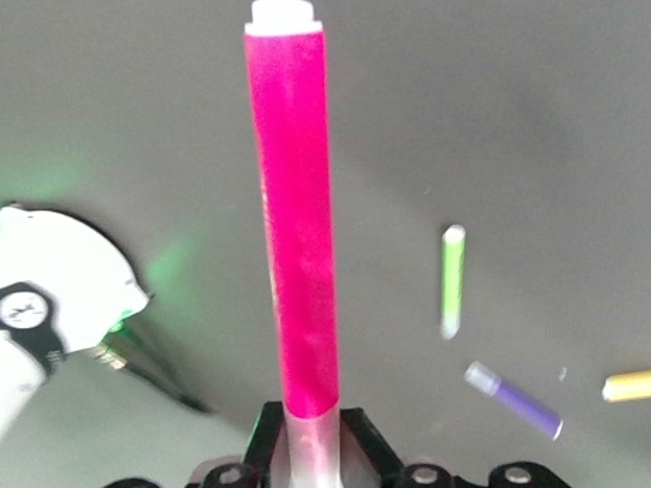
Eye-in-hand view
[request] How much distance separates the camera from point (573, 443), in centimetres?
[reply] Depth: 61.2 cm.
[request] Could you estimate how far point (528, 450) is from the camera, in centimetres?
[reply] Somewhere near 65.4 cm.
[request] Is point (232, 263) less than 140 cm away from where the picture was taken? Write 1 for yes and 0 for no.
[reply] 1
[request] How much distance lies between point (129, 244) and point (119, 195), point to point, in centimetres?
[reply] 7.2 cm
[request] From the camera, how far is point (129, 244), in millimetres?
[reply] I'd estimate 620 mm.
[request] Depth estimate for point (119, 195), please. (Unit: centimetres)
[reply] Somewhere near 56.8 cm.
